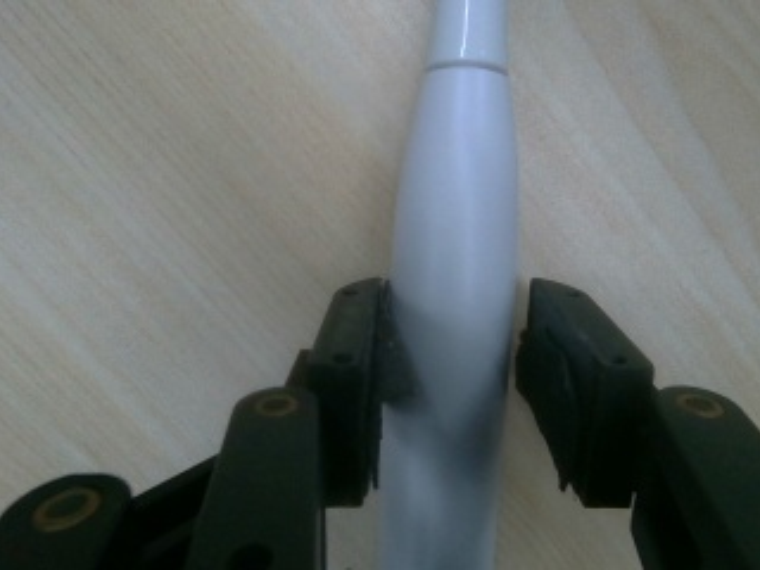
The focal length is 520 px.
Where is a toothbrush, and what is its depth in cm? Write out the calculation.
Location: (454, 214)
Endpoints: (390, 282), (513, 288)
Apparent span = sqrt((513 - 390)^2 + (288 - 282)^2) = 123 px
Actual span ≈ 2.1 cm
Distance from the camera = focal length * actual span / apparent span = 520 * 2.1 / 123 = 8.9 cm
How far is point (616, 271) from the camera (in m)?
0.119
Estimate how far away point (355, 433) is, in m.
0.070
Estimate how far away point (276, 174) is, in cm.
11.7
